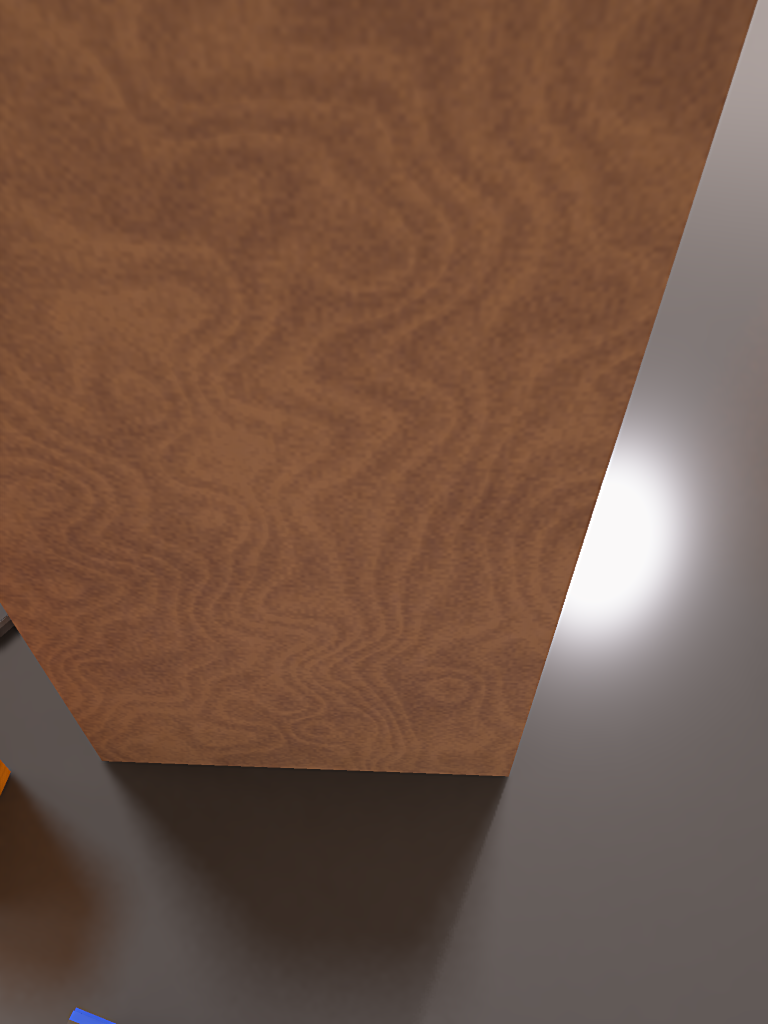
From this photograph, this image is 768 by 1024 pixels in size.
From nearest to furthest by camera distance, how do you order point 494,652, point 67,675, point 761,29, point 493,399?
point 493,399
point 494,652
point 67,675
point 761,29

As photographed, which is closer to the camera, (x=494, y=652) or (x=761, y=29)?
(x=494, y=652)

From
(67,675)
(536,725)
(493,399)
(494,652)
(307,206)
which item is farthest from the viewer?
(536,725)

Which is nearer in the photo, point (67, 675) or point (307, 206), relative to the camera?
point (307, 206)

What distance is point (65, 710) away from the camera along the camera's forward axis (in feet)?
1.100

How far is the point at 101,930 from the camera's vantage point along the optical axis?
0.907 ft

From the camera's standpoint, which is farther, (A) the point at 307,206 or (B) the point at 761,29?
(B) the point at 761,29

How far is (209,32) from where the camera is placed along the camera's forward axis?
115 millimetres

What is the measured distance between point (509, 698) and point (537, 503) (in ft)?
0.336

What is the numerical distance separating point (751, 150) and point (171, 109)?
795 millimetres

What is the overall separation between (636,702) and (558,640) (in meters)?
0.045

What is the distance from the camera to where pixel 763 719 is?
33.5 centimetres

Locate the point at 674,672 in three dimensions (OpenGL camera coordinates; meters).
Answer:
(0.136, -0.075, -0.351)

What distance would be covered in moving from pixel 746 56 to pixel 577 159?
1.041m

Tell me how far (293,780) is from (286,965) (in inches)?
2.67

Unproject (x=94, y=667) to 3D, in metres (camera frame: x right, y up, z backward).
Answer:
(-0.101, -0.054, -0.261)

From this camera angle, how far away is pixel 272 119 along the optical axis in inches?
4.90

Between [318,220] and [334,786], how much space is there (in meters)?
0.244

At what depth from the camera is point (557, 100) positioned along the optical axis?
0.121 meters

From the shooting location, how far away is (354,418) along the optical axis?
17.2 centimetres

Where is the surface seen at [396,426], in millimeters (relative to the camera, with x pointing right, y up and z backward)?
(3, 20, -174)

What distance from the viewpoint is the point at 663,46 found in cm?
11.5

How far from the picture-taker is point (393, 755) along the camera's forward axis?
1.002 feet
